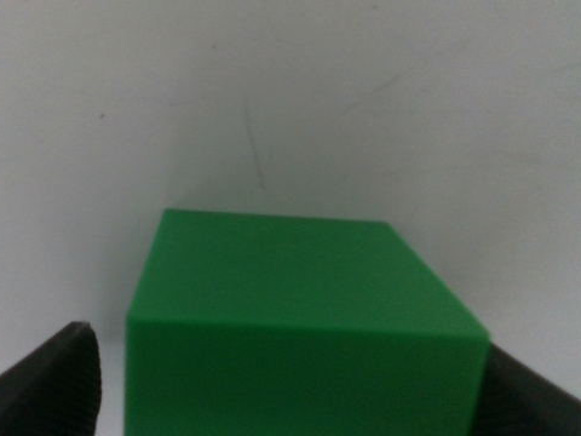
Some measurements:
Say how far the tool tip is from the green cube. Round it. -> 4 cm
